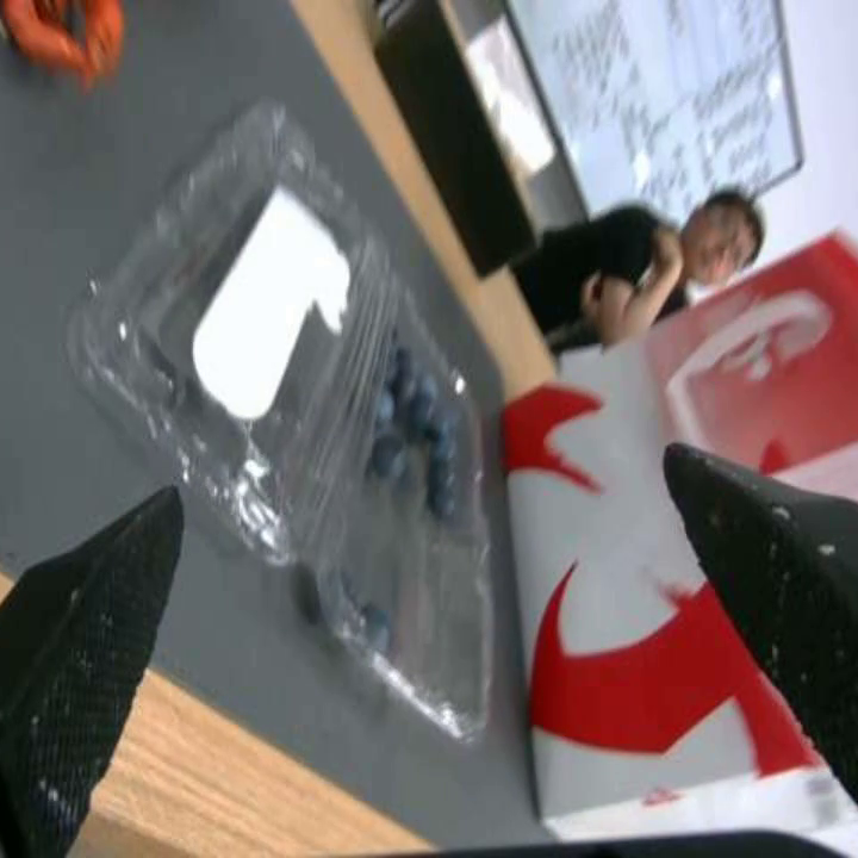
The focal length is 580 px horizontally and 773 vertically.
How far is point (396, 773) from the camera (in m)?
0.26
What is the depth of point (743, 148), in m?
2.50
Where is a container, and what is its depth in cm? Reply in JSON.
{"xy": [300, 417], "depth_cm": 27.8}
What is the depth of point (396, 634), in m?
0.29
